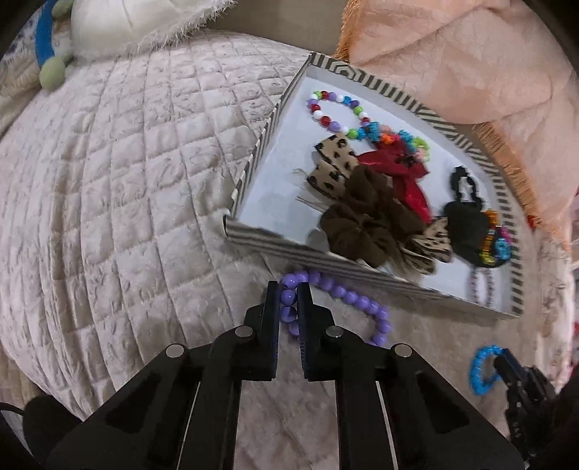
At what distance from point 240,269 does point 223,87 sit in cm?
19.0

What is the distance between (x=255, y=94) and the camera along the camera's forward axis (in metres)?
0.19

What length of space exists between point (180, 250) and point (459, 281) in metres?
0.24

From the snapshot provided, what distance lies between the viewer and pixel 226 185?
0.488 feet

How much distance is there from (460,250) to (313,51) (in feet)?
1.30

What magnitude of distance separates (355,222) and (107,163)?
0.19 metres

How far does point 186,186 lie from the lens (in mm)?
143

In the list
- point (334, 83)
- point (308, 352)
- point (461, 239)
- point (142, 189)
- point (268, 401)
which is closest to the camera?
point (308, 352)

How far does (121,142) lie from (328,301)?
0.681ft

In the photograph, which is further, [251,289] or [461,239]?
[461,239]

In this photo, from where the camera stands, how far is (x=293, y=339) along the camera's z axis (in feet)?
0.40

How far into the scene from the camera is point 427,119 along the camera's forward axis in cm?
21.6

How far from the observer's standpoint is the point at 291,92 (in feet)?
0.54

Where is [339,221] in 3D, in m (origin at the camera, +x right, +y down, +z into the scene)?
(0.028, -0.009, 0.116)

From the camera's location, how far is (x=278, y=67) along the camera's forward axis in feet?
0.73

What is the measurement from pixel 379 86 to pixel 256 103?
0.485 feet

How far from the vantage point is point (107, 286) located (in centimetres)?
10.3

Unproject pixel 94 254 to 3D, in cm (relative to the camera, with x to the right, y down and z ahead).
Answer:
(-12.8, 1.2, 10.7)

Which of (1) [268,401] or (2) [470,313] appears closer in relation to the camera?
(1) [268,401]

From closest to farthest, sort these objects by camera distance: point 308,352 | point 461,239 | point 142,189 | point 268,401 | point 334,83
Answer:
point 308,352, point 268,401, point 142,189, point 461,239, point 334,83

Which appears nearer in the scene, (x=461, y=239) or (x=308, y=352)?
(x=308, y=352)

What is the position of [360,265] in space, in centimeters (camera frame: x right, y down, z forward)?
(3.7, 1.4, 10.8)

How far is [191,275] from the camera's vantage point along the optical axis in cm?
12.1
